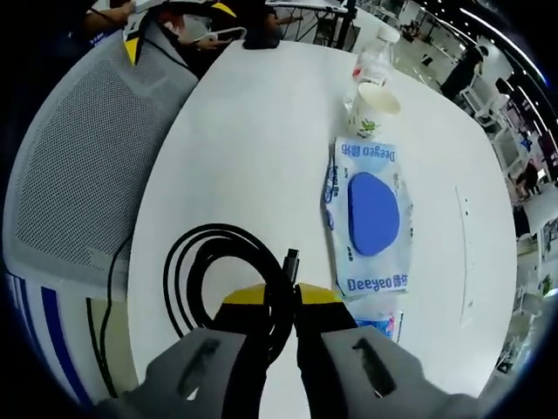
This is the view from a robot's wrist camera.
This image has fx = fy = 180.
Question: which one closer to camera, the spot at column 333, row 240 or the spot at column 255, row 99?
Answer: The spot at column 333, row 240 is in front.

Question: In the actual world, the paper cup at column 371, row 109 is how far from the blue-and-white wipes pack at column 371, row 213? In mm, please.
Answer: Roughly 137mm.

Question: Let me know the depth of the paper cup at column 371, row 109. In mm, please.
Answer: Roughly 199mm from the viewpoint.

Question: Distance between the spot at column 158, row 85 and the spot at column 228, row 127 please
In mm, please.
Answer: Around 176mm.

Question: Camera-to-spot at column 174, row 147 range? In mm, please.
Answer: About 242mm from the camera.

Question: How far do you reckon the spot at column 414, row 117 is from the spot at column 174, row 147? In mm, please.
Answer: The distance is about 505mm.

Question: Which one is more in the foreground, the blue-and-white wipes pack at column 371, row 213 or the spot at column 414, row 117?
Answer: The blue-and-white wipes pack at column 371, row 213 is in front.

